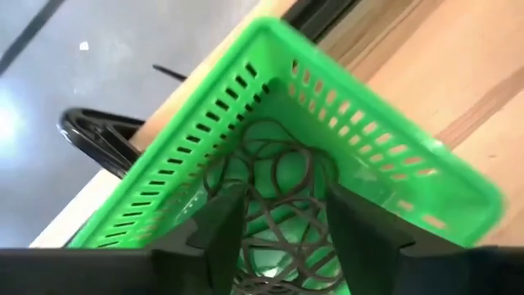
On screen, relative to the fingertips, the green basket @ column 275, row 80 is higher.
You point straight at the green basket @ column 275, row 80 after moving 0.004 m to the left and 0.041 m up.
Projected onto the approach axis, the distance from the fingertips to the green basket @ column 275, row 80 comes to 0.052 m.
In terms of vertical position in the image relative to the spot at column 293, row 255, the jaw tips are further up.
